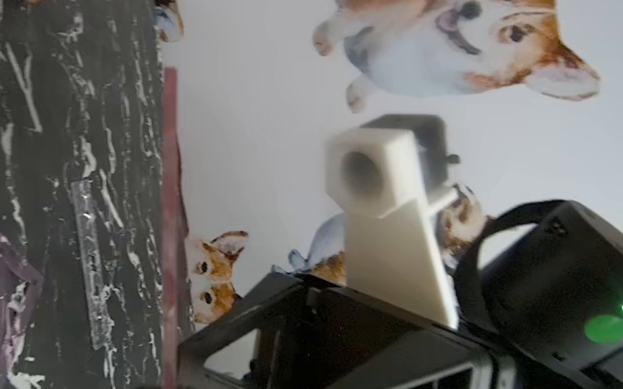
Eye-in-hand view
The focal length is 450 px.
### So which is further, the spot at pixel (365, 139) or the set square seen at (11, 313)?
the set square seen at (11, 313)

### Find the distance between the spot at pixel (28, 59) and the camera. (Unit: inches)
14.0 in

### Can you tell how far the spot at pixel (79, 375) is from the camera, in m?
0.393 m

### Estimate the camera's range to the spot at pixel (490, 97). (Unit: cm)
70.5 cm

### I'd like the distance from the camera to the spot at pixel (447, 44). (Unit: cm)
70.7 cm

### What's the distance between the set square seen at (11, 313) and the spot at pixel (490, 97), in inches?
25.2 in

